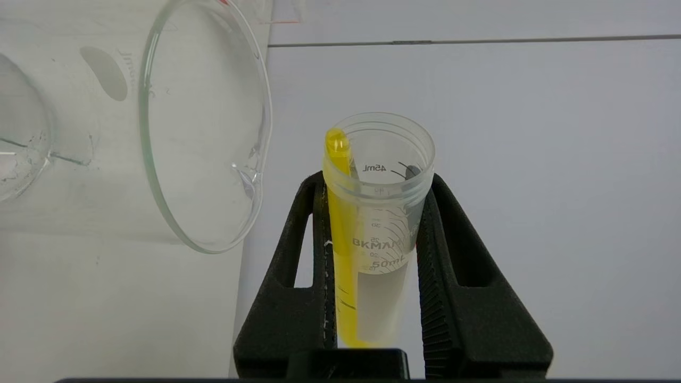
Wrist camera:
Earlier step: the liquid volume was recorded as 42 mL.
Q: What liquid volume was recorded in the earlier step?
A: 42 mL
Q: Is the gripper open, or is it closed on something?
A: It is closed on a clear plastic tube with printed markings.
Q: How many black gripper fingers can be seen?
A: Two black gripper fingers can be seen.
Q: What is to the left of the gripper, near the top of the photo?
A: A clear glass container with a wide round rim is to the left of the gripper.
Q: What distance is the surface at column 236, row 62 from the camera at? (Unit: millimeters)
A: Roughly 341 millimeters.
